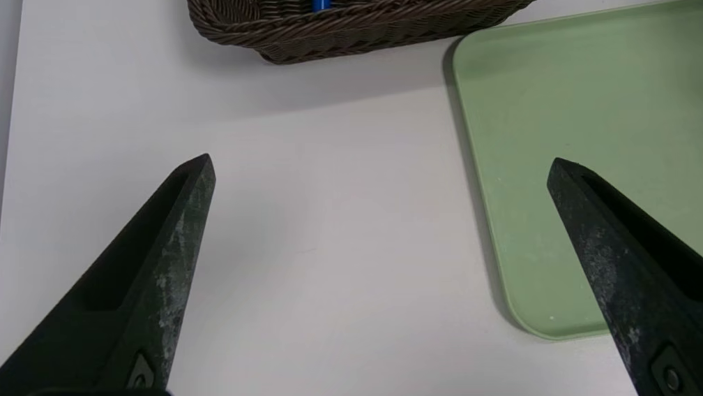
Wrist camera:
<question>Please tell me the depth of the dark basket at x=357, y=22 as seen from the camera. I need it in millimetres.</question>
<answer>318</answer>
<question>distance camera pixel x=411, y=313
I need it in millimetres.</question>
<answer>354</answer>
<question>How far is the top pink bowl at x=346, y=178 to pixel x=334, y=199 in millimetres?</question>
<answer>Top pink bowl not found</answer>
<question>How much distance separates the camera from pixel x=597, y=209 in millimetres?</question>
<answer>101</answer>
